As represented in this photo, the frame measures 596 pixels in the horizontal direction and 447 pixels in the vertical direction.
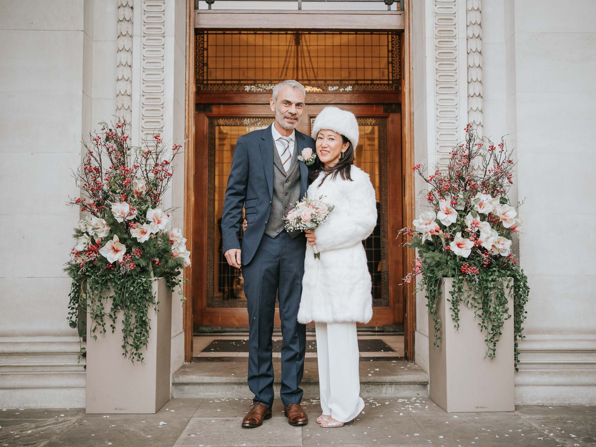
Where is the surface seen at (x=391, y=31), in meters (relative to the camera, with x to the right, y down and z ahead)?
(0.89, -1.81, 4.55)

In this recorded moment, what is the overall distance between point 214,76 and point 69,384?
13.7 feet

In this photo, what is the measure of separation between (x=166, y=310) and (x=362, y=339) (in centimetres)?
277

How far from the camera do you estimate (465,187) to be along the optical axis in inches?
137

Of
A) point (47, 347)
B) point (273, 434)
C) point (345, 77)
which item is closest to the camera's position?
point (273, 434)

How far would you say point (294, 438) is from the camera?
2.92 metres

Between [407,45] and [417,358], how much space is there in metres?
2.82

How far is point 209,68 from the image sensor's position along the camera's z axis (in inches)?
251

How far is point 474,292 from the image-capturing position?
3.36m

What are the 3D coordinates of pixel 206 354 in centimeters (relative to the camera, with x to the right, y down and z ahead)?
(-90, 129, 479)

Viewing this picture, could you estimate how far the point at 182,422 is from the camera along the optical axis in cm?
324

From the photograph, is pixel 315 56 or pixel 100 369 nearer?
pixel 100 369

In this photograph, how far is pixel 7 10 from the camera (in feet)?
13.0

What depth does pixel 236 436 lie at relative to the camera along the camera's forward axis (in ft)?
9.75

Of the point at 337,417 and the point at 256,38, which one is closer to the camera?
the point at 337,417

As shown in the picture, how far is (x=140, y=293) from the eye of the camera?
131 inches

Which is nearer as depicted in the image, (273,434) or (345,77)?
(273,434)

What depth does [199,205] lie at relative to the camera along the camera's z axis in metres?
6.28

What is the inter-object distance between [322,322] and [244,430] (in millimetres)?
833

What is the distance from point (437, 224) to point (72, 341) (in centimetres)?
292

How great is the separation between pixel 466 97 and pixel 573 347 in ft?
7.12

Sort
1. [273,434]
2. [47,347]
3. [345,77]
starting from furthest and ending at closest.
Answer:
[345,77], [47,347], [273,434]

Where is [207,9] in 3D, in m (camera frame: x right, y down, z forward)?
(-0.87, -2.06, 4.68)
